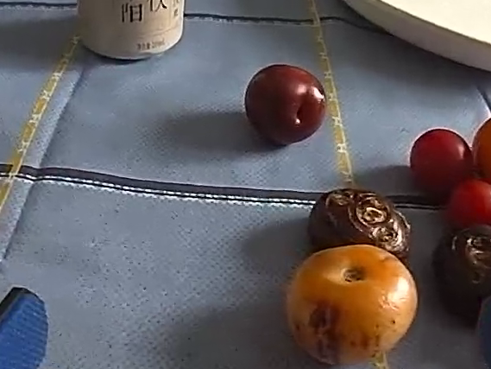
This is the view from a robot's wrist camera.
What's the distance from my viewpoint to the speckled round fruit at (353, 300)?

16.0 centimetres

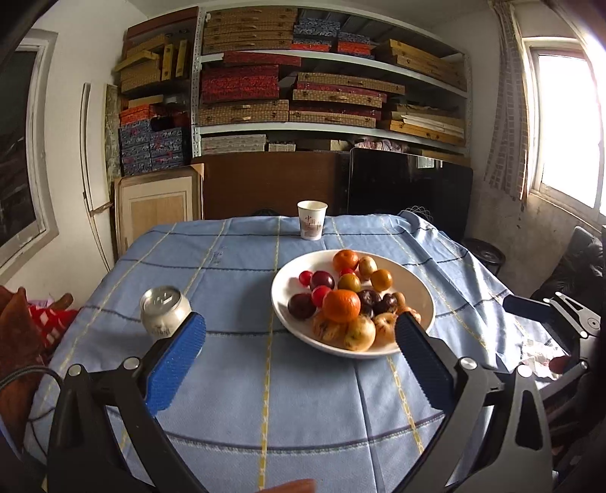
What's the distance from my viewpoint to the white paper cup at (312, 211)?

53.7 centimetres

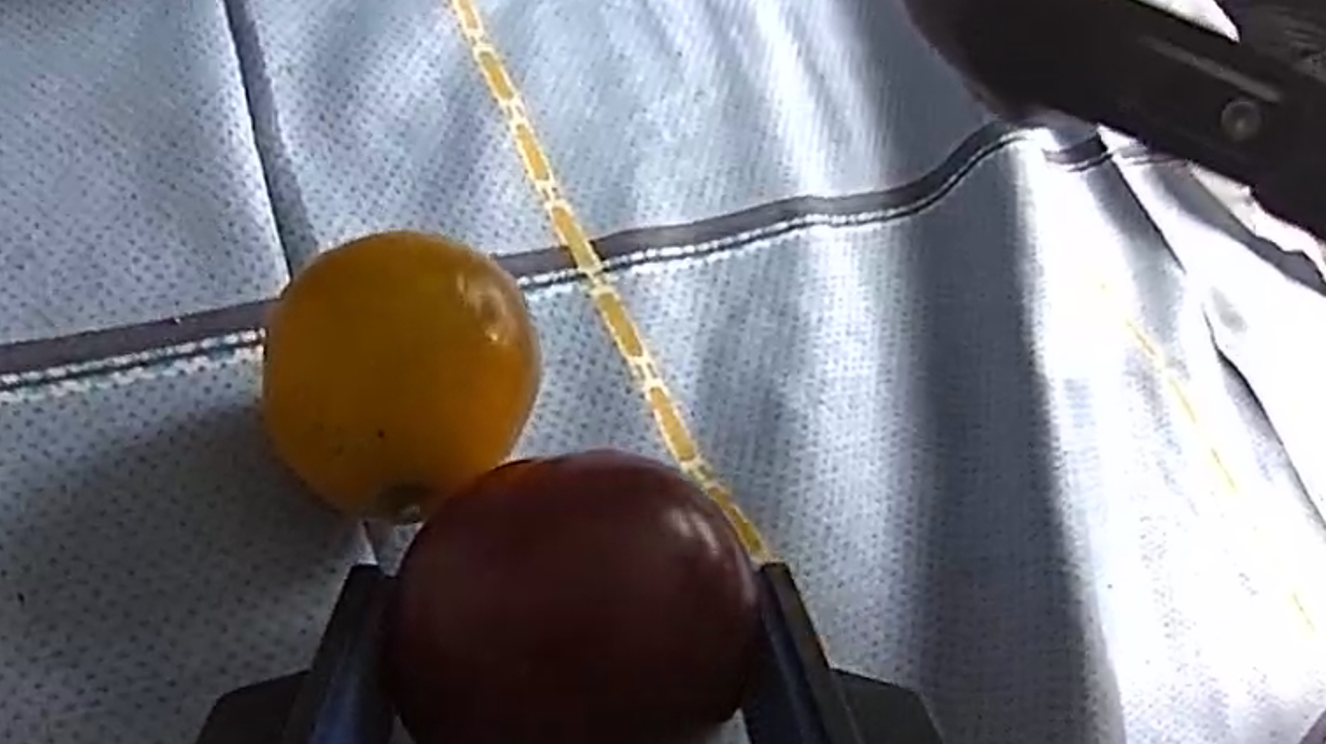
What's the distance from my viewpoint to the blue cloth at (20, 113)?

16.6 centimetres

